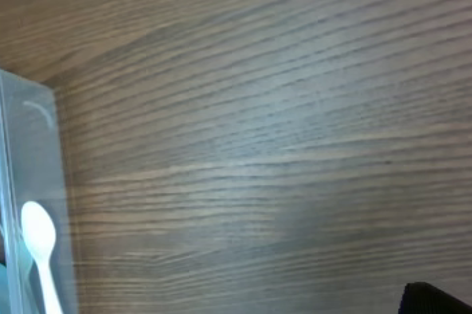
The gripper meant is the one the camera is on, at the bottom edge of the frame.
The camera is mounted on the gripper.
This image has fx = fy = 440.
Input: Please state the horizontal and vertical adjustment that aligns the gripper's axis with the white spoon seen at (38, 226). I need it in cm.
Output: left: 13 cm / down: 15 cm
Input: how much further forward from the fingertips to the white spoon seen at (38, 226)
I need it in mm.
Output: 244 mm
